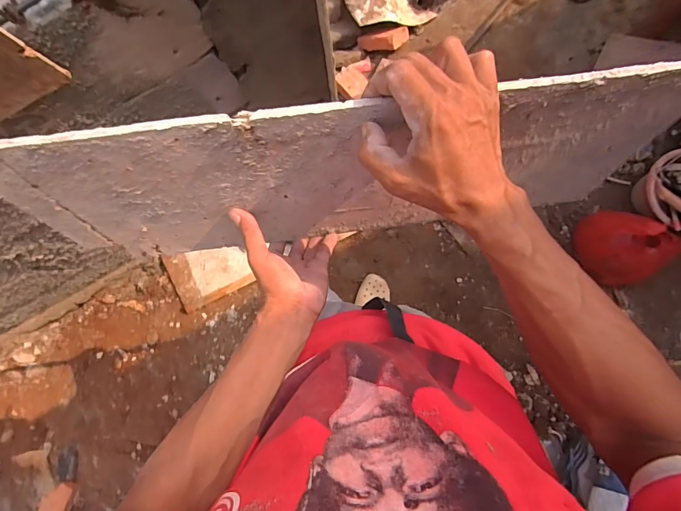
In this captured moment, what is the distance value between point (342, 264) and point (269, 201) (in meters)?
0.939

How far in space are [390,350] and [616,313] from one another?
184mm

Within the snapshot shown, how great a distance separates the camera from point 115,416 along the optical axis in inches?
52.30

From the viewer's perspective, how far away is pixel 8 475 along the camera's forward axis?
132.8cm

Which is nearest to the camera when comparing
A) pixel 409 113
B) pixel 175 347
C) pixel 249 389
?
pixel 409 113

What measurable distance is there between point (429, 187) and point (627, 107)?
0.232 m

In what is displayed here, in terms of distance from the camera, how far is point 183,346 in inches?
52.89

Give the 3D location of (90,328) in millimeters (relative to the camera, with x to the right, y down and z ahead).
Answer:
(-911, 266, 1378)

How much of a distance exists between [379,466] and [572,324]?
0.585 feet

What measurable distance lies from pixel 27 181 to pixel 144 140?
0.115 m

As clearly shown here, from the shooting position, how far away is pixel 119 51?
494 millimetres

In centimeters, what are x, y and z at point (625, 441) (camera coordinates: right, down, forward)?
(20.9, 13.7, 28.9)

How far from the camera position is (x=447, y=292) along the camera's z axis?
132.6 cm

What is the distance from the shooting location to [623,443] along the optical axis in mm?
290

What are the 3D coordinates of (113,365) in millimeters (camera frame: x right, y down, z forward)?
(-820, 395, 1368)

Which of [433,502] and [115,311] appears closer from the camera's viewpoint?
[433,502]

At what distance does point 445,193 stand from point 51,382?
1.668 meters

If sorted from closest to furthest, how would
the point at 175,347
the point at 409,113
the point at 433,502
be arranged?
the point at 433,502, the point at 409,113, the point at 175,347

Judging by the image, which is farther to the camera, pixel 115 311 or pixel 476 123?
pixel 115 311

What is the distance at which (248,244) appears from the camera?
16.32 inches

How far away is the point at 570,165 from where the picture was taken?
45.9 cm

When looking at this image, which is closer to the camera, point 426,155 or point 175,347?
point 426,155

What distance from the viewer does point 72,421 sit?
52.74 inches
